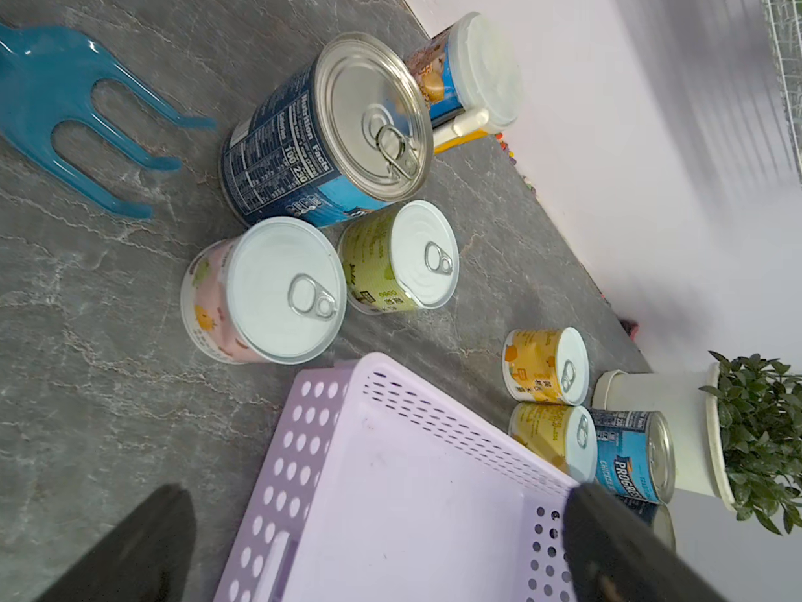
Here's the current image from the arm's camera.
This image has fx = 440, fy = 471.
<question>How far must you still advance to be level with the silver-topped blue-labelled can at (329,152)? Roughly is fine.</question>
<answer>About 14 centimeters, forward only.</answer>
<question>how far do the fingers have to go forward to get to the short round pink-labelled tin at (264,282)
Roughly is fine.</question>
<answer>It's 13 centimeters.</answer>
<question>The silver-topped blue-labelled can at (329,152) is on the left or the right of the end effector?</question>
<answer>Easy: left.</answer>
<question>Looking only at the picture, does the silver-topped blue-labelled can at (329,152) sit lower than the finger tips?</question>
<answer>No.</answer>
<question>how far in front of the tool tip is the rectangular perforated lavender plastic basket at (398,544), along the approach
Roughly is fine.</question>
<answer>Close to 14 centimeters.</answer>
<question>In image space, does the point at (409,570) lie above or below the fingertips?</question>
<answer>The point at (409,570) appears below the fingertips in the camera image.</answer>
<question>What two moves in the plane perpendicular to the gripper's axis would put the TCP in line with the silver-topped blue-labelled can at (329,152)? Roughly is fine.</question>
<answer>Shift 2 centimeters left and 4 centimeters up.</answer>
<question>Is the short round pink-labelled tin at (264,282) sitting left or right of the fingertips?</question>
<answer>Left, no doubt.</answer>
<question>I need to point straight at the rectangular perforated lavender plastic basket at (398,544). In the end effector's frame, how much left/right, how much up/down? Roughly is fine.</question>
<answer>Go 2 centimeters right and 24 centimeters down.</answer>
